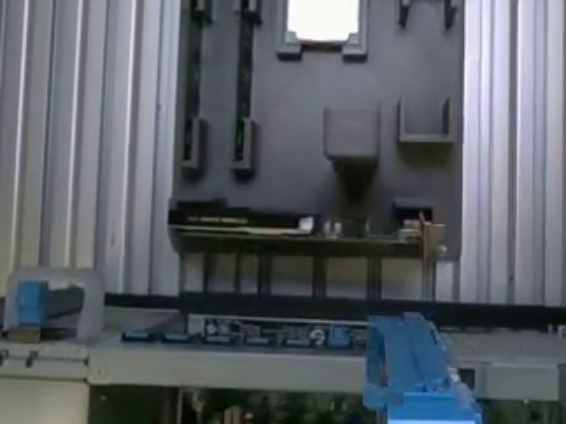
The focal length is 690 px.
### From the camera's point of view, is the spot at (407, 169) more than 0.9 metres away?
no

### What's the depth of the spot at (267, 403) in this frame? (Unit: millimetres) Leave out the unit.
478

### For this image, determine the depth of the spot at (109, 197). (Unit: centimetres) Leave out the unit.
51.4

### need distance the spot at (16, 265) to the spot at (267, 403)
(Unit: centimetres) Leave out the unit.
20.6

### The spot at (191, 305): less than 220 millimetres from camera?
no

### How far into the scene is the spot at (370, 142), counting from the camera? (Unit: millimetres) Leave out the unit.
353

